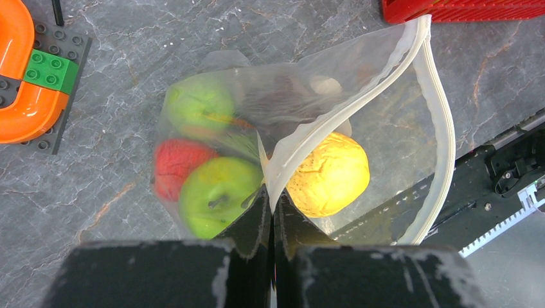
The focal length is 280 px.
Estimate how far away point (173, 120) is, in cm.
27.1
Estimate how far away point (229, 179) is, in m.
0.22
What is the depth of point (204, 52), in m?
0.32
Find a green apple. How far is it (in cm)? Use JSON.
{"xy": [220, 187], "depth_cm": 21.8}
